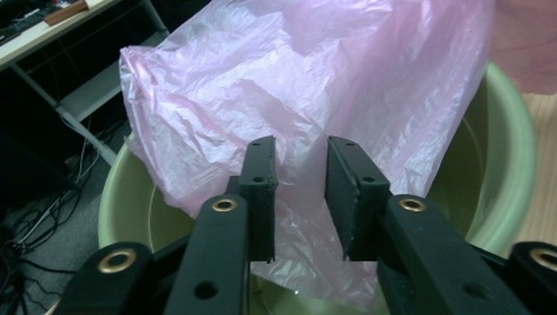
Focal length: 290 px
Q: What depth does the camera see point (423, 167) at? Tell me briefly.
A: Point (423, 167) appears at a camera distance of 0.12 metres.
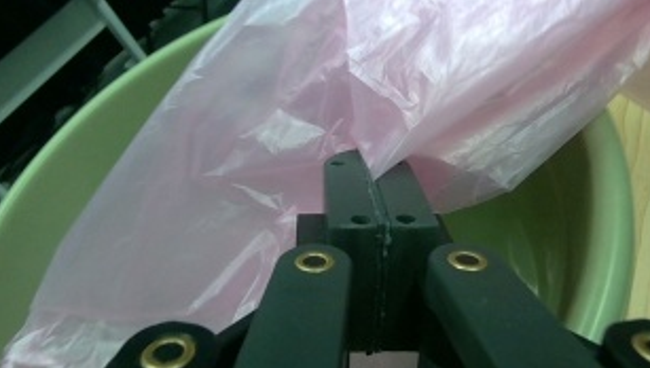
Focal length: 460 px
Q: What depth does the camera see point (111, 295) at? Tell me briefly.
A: Point (111, 295) appears at a camera distance of 0.17 metres.
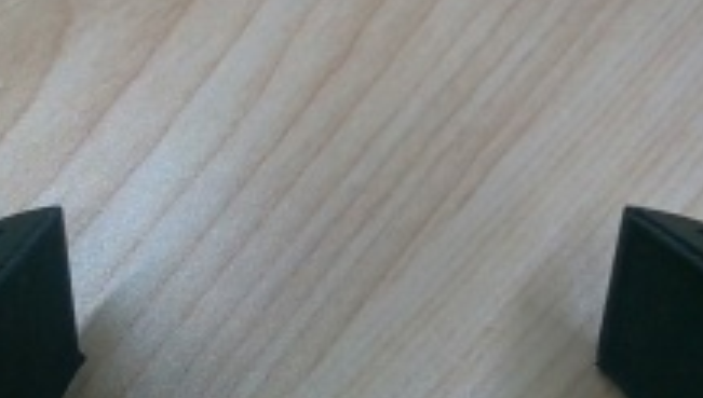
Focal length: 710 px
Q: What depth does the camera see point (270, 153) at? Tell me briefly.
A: Point (270, 153) appears at a camera distance of 0.12 metres.
